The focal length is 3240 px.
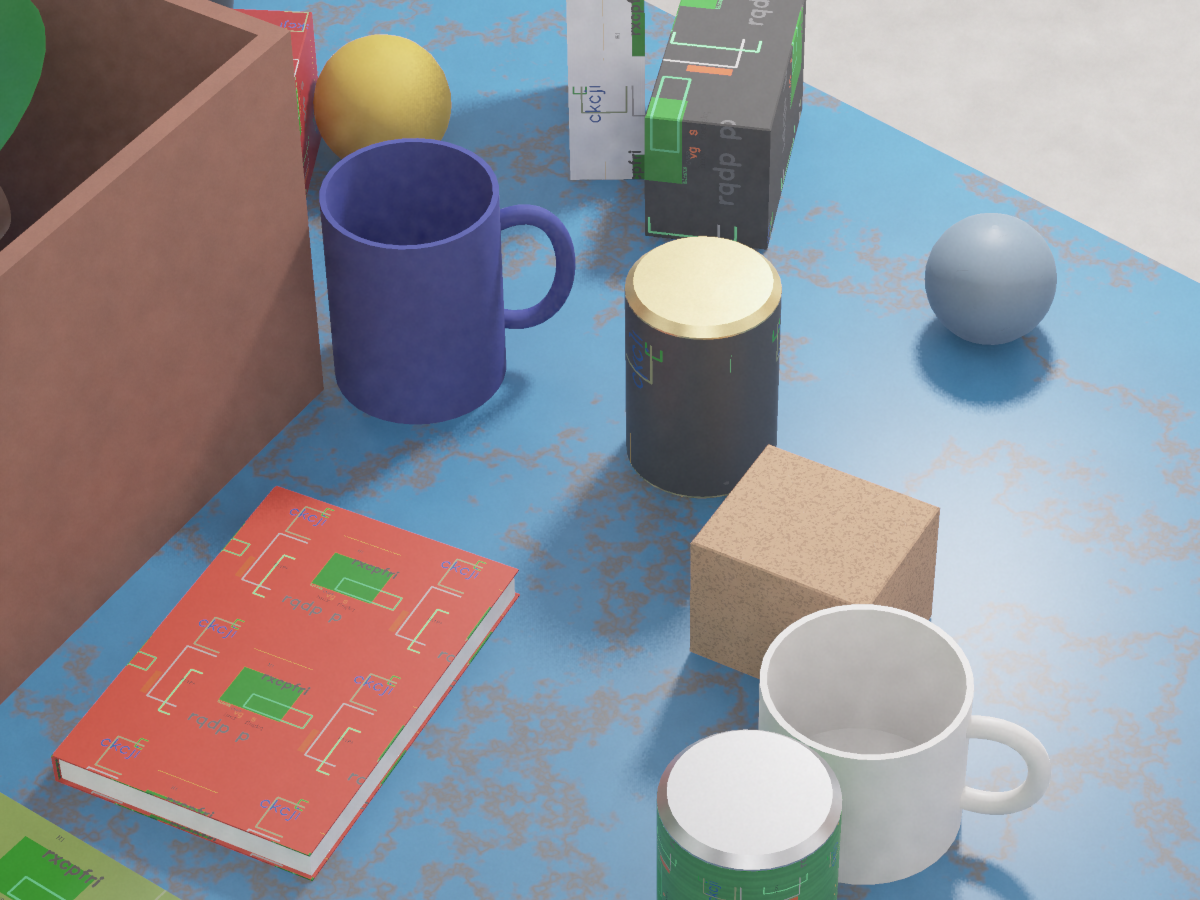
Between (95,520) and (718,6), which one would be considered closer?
(95,520)

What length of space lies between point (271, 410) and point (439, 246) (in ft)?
0.420

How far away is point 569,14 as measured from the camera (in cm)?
168.8

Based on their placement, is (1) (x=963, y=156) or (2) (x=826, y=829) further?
(1) (x=963, y=156)

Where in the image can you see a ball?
(990, 278)

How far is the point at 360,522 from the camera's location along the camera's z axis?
1.542 metres

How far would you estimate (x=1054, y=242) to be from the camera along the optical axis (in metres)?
1.718

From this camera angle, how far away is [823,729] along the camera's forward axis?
145.6 centimetres

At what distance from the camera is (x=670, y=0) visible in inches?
128.50

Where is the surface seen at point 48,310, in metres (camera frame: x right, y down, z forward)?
(-0.238, -0.060, 1.402)

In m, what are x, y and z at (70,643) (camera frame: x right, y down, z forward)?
(-0.246, 0.090, 1.510)

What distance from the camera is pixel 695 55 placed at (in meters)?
1.711

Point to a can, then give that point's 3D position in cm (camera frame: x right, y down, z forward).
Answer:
(701,364), at (4.7, -4.0, 151.3)

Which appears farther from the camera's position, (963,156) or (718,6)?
(963,156)

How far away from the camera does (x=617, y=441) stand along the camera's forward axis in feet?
5.274

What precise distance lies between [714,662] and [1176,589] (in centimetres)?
22.3

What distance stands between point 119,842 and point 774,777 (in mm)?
309

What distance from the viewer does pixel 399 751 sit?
57.21 inches

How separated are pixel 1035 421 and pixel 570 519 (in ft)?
0.790
